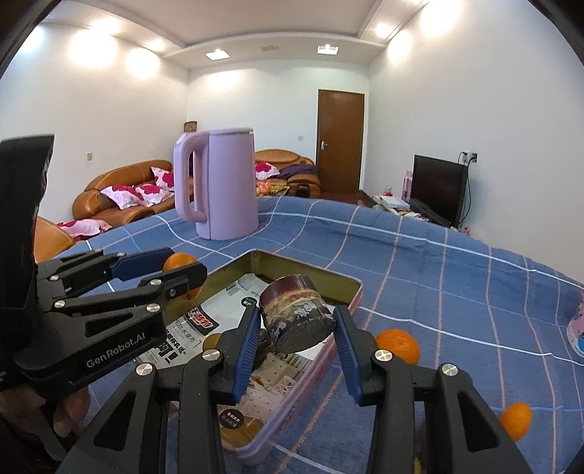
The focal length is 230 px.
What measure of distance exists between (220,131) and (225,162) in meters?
0.057

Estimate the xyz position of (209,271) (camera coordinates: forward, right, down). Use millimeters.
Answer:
(315, -119, 48)

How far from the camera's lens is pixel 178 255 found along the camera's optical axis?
0.163 metres

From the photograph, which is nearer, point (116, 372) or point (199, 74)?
point (116, 372)

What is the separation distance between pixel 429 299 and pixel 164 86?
4.576 metres

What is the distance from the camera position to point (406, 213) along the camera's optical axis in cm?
177.8

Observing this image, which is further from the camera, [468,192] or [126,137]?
[126,137]

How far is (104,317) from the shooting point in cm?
7.0

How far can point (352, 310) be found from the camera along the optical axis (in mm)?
195

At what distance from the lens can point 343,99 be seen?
144.32 inches

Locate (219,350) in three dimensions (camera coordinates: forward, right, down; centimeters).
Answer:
(7.7, -2.8, 4.3)

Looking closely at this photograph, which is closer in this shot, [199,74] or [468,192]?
[468,192]

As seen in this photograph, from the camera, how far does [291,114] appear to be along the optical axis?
3.811m

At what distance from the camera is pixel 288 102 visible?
146.89 inches

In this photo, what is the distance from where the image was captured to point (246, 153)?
1.317 ft

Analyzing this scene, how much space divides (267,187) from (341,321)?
2.229 metres

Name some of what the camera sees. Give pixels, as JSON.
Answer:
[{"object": "orange", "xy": [178, 261]}]
